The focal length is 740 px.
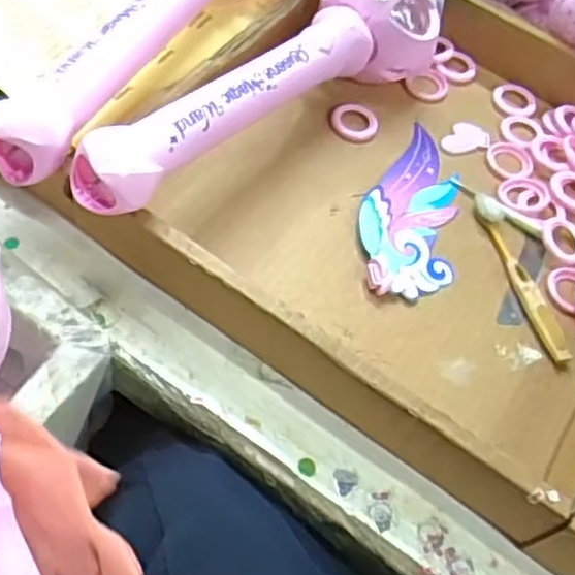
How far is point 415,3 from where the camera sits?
568 millimetres

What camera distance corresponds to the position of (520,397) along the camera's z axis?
49.3 centimetres

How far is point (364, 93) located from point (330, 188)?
0.353 ft

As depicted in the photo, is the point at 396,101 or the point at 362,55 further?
the point at 396,101

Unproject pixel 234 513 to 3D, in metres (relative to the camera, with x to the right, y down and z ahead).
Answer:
(-0.030, 0.129, 0.423)

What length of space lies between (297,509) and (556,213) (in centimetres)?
30.4

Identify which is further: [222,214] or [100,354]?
[222,214]

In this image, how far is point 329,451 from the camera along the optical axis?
451 mm

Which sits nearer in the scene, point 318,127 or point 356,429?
point 356,429

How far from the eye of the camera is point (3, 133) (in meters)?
0.41

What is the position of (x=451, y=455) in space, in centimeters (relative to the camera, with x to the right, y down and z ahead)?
(9.1, 9.4, 42.0)

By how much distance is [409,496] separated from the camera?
0.45 meters

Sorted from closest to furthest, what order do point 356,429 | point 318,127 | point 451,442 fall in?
point 451,442 < point 356,429 < point 318,127

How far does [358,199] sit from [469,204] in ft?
0.29

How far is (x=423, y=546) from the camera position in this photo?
43.3 centimetres

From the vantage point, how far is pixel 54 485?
0.957 ft

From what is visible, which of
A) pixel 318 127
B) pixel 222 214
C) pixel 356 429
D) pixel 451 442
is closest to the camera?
pixel 451 442

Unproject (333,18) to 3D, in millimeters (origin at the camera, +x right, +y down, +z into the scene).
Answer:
(34, -199, 548)

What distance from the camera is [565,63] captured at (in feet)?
2.02

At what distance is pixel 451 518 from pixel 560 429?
0.309ft

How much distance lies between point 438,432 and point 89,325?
0.21m

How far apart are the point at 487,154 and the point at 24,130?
0.36m

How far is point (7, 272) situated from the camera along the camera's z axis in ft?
1.46
